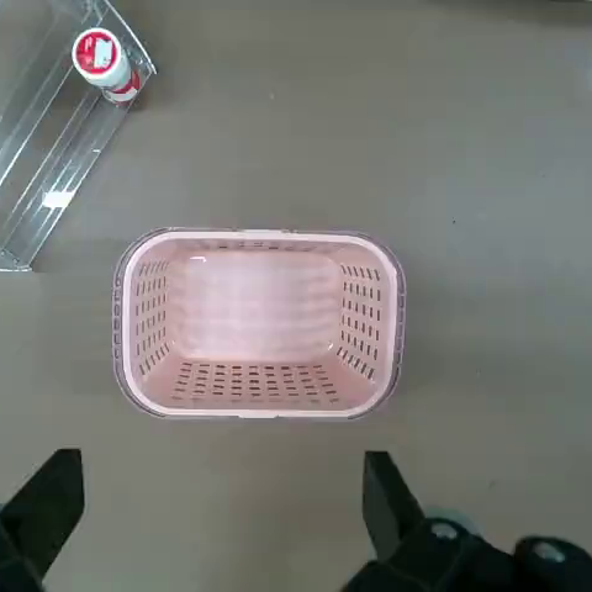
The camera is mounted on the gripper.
What distance separates the small red-and-white bottle from the camera? Answer in millimeters. 511 mm.
How wide must the gripper open to fit around the basket? Answer in millimeters. That'd be about 198 mm.
How far into the scene is the basket, counting from the camera? Answer in millimeters. 667 mm or so.
How long is the basket at its longest point? Answer in millimeters. Roughly 301 mm at its longest.
Please give distance of the basket at pixel (255, 323) from the small red-and-white bottle at pixel (107, 63). Answer in millimeters. Just about 364 mm.
